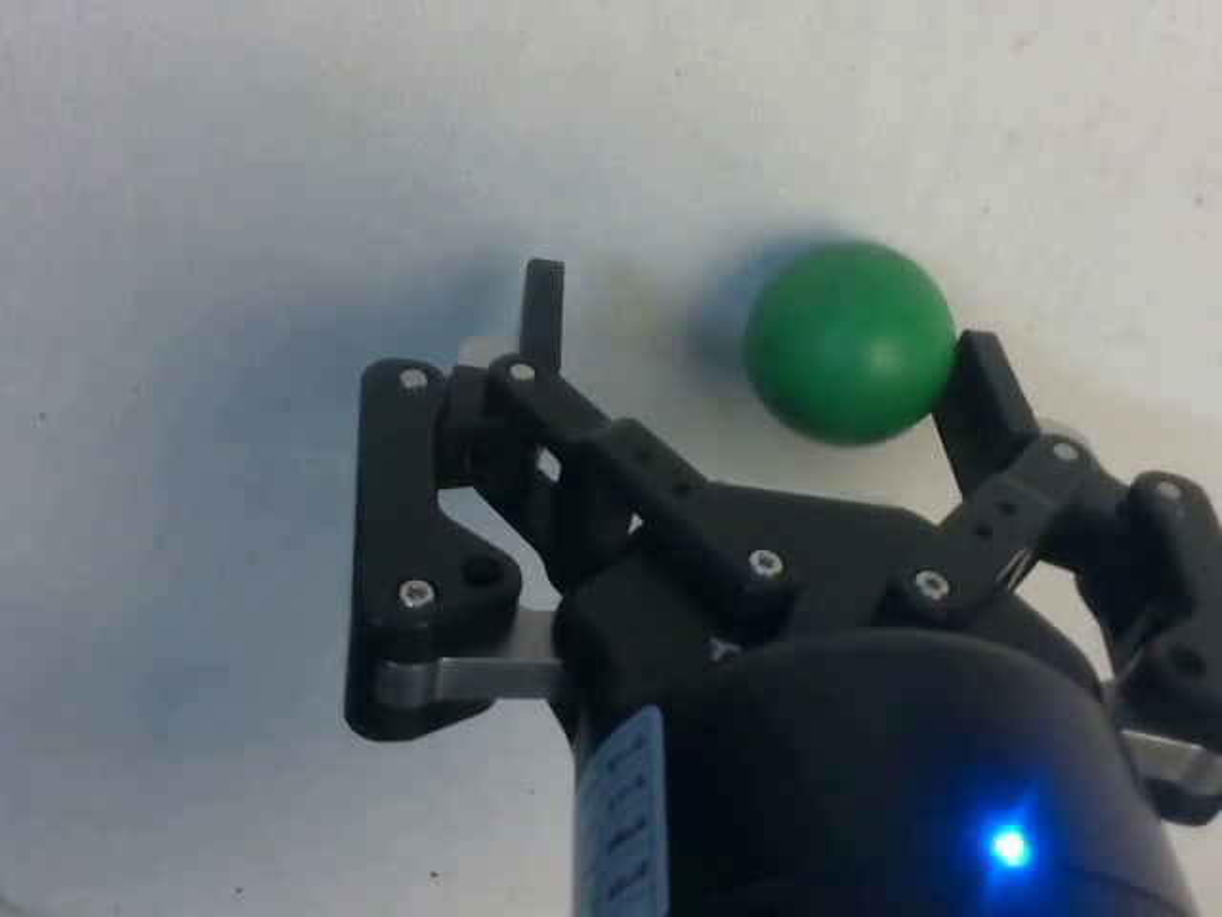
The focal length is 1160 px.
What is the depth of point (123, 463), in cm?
29.4
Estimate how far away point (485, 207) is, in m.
0.25
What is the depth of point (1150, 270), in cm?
25.9
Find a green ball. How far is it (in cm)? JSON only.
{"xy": [850, 329], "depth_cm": 23.0}
